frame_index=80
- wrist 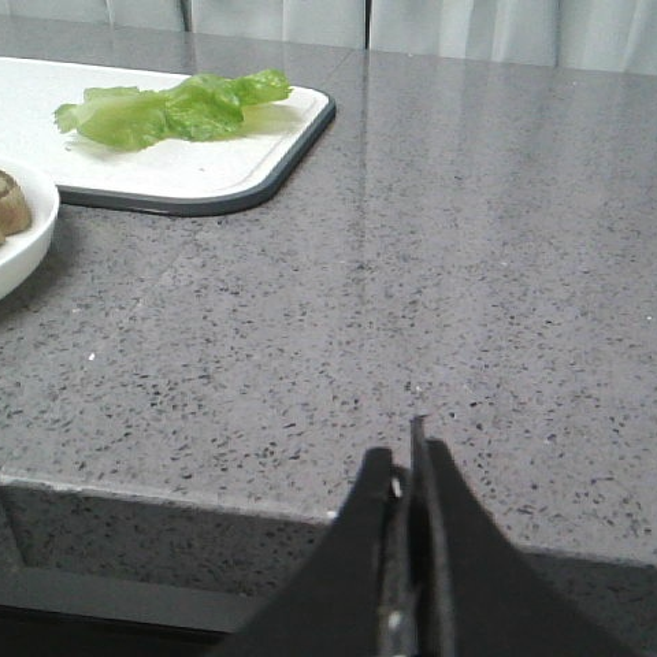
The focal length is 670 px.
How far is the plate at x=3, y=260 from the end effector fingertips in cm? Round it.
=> 21
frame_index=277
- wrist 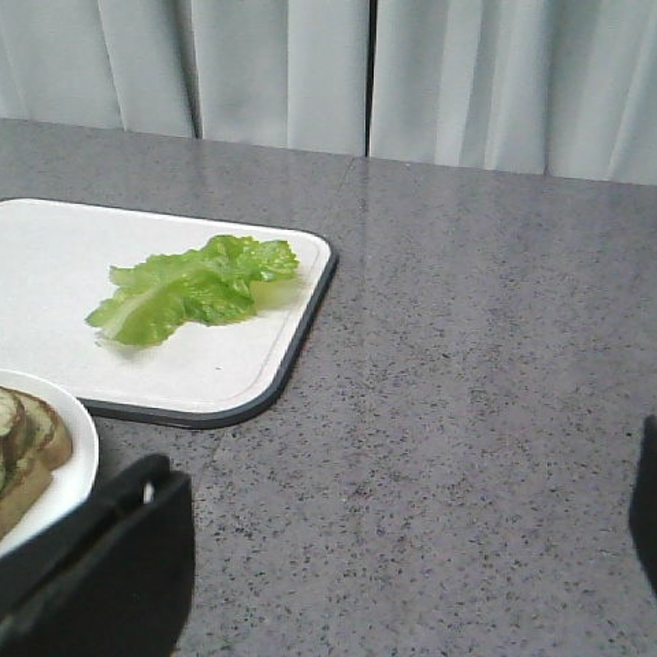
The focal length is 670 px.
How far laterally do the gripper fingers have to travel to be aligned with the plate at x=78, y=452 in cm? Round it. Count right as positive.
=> -17
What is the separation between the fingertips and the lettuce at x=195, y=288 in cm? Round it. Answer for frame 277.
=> 39
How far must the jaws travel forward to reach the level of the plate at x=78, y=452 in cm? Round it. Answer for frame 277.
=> 20
